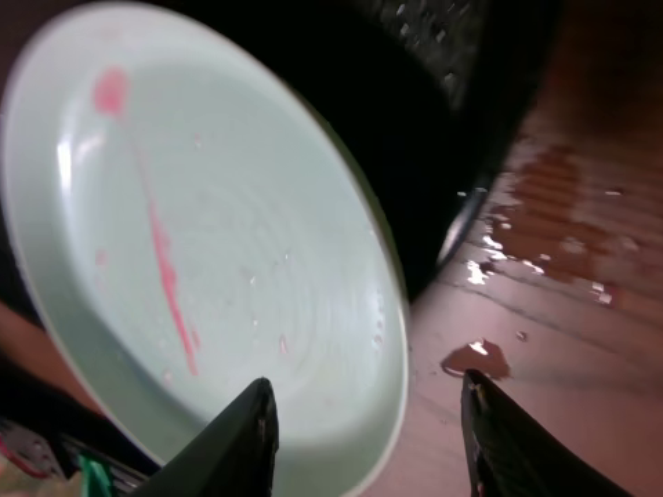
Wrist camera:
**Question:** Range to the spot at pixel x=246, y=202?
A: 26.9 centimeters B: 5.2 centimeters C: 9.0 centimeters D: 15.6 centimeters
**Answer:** D

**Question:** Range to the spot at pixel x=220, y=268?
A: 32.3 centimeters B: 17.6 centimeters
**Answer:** B

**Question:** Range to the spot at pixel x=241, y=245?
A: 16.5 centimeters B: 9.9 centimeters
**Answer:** A

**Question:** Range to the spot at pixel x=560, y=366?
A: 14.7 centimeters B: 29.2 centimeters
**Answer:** A

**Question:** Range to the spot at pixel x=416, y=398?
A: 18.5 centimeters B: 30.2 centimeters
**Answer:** A

